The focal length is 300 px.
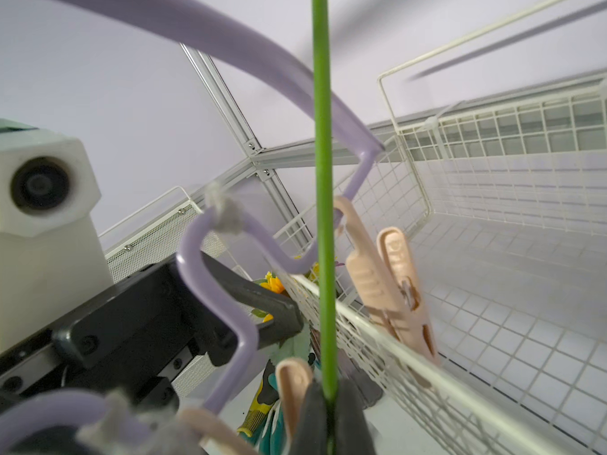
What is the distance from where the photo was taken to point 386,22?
0.230 metres

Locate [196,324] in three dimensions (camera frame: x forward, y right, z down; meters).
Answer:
(0.183, -0.062, 0.053)

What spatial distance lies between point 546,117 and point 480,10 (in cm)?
7.3

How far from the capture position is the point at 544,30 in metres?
0.153

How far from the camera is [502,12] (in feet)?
0.538

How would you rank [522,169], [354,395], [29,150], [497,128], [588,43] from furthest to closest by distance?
[522,169] > [497,128] > [588,43] > [29,150] > [354,395]

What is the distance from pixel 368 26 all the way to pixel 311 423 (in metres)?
0.271

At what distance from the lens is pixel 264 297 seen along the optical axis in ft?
0.487

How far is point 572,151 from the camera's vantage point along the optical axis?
152mm

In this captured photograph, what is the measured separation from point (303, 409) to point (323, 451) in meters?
0.015

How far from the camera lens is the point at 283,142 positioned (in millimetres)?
551

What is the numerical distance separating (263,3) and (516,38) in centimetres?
29.2

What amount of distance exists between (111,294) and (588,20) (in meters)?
0.267

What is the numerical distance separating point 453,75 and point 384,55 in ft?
0.214

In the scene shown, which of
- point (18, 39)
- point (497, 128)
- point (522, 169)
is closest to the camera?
point (497, 128)

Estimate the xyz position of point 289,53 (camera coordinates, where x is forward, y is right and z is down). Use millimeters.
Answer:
(91, -4, -49)

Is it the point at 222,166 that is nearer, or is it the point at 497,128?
the point at 497,128

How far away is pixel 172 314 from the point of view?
0.585 ft

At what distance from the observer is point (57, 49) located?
0.547 meters

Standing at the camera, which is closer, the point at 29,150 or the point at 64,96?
the point at 29,150

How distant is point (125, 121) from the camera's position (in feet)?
1.963

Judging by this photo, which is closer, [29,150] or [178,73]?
[29,150]

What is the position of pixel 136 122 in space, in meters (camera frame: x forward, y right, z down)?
(0.606, -0.316, -0.188)
